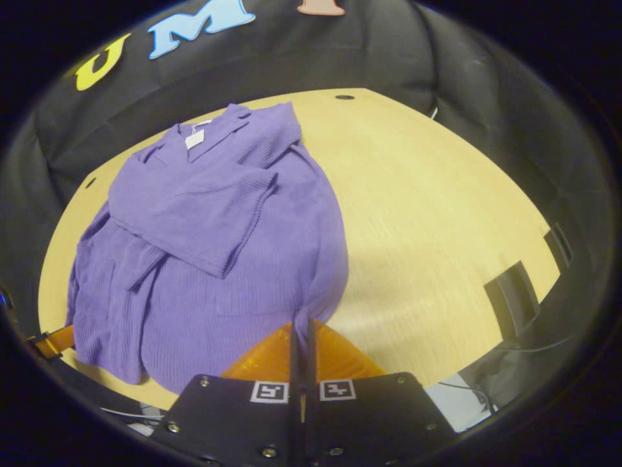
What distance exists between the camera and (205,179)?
20.0cm

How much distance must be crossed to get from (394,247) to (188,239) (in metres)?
0.19

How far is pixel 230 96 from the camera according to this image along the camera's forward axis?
482 millimetres

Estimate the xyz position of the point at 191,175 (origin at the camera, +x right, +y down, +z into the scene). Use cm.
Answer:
(-15.2, -8.6, 22.6)

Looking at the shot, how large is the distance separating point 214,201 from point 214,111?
1.727 feet

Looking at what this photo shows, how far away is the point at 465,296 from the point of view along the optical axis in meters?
0.13

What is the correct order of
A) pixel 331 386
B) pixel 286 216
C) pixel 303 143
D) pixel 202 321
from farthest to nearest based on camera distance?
pixel 303 143, pixel 286 216, pixel 202 321, pixel 331 386

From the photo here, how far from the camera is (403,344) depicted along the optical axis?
4.75 inches

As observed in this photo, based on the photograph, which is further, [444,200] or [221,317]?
[444,200]

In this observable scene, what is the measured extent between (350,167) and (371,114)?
0.23 m

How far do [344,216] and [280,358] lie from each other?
0.481ft

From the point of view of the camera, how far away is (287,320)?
138 mm

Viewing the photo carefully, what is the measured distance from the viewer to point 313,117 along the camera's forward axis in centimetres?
35.2

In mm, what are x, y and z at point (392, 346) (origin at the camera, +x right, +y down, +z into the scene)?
(60, 92, 121)

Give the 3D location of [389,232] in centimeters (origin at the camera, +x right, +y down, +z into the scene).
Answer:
(7.2, -0.1, 18.0)

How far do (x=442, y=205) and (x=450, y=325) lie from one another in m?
0.14

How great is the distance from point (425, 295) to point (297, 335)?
105mm

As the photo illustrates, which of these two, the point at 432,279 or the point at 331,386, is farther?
the point at 432,279

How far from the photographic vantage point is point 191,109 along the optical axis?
18.54 inches

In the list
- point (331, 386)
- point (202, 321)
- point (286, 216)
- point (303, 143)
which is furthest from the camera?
point (303, 143)

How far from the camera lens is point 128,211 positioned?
0.629 feet

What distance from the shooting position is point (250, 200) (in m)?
0.20

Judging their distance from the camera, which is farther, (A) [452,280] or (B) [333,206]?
(B) [333,206]
